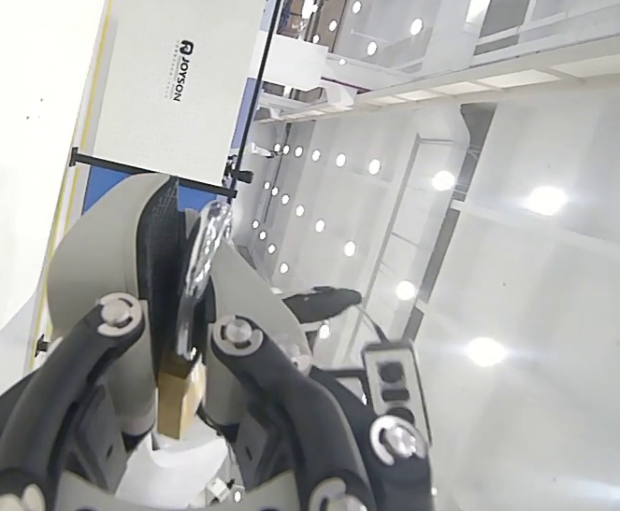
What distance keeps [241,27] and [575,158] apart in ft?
20.233

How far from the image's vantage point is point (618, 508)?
21.837ft

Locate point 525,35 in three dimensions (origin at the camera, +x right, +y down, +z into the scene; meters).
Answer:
(3.414, -3.532, 7.799)

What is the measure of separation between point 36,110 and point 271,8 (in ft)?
9.219

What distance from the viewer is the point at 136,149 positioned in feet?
9.583

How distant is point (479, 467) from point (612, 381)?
2.834 meters

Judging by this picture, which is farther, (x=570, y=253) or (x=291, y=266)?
(x=291, y=266)

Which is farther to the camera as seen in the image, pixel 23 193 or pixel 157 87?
pixel 157 87

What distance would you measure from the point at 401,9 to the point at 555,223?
5.807 metres

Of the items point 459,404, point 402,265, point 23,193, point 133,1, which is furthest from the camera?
point 402,265

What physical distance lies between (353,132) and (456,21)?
3.353 m

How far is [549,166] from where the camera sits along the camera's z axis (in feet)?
25.423

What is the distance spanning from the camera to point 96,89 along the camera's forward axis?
2761 mm

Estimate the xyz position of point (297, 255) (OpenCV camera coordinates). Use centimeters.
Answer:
(-31.8, -0.2, 1189.0)

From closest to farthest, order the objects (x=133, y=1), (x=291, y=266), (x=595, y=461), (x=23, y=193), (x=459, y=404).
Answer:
(x=23, y=193) < (x=133, y=1) < (x=595, y=461) < (x=459, y=404) < (x=291, y=266)

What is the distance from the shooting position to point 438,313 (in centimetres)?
971.0

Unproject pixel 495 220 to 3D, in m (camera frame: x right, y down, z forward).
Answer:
(3.124, -0.617, 8.666)

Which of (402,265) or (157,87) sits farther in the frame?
(402,265)

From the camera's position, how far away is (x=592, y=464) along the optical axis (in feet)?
23.047

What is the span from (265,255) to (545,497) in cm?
731.0

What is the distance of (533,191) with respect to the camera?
7.992 meters

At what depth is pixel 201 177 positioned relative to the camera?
3.045 m

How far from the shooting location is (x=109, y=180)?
2.935 metres
